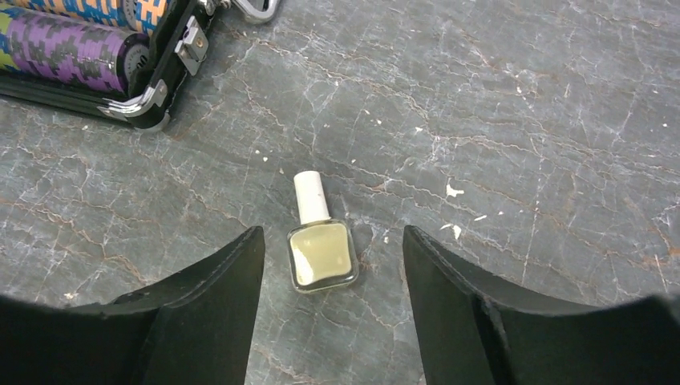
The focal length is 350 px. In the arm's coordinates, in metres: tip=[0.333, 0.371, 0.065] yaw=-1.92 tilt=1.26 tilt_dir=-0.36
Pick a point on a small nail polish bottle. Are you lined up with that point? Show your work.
Small nail polish bottle: pixel (321, 252)
Going straight down, the gripper lands at: (333, 249)
Offset right in the picture: about -0.006 m
Offset up in the picture: about -0.001 m
Picture right, in the arm's axes = (cos(yaw), sin(yaw)) = (cos(-1.92), sin(-1.92)) = (-0.342, -0.940)
Picture up, in the arm's axes = (-sin(yaw), cos(yaw)) = (0.940, -0.342)
Move = offset right * picture right + offset up * picture up = -0.006 * (-0.342, -0.940) + (-0.001) * (0.940, -0.342) = (0.001, 0.006) m
Goal = tip + move = (0.333, 0.371) + (0.001, 0.006) = (0.334, 0.377) m
Length of the move = sqrt(0.001^2 + 0.006^2) = 0.006 m
Lined up (within 0.02 m)? 0.006 < 0.02, so yes
